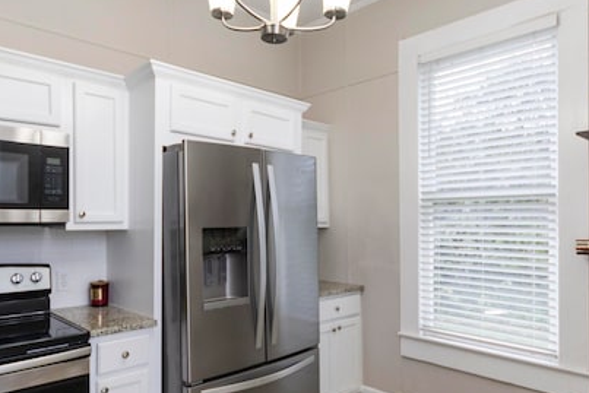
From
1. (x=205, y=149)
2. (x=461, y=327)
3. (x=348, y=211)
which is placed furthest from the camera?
(x=348, y=211)

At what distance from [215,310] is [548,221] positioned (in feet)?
6.17

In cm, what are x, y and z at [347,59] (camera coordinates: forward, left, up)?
(359, -42, 107)

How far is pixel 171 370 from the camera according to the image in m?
2.15

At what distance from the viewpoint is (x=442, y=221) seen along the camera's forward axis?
2921 millimetres

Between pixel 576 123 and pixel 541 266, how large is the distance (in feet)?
2.59

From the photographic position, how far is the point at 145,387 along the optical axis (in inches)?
83.6

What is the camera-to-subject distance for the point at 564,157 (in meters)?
2.38

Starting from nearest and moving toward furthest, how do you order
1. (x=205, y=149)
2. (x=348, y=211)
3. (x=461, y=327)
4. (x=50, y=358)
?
(x=50, y=358), (x=205, y=149), (x=461, y=327), (x=348, y=211)

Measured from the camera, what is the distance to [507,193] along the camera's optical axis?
8.56 ft

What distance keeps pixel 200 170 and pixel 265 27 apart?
31.9 inches

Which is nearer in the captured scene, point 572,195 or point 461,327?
point 572,195

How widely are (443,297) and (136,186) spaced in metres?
2.03

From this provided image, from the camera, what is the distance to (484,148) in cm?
274

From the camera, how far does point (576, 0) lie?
2.40m

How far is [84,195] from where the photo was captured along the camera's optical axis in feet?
7.50

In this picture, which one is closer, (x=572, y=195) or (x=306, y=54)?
(x=572, y=195)

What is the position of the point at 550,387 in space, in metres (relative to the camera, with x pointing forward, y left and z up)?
(2.34, -1.41, -1.06)

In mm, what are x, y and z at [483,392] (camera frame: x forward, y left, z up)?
(2624, -1165, -1211)

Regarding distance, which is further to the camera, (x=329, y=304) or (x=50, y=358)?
(x=329, y=304)

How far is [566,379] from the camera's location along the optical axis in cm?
229

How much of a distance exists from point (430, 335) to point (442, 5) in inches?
86.1

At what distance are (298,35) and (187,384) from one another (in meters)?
3.14
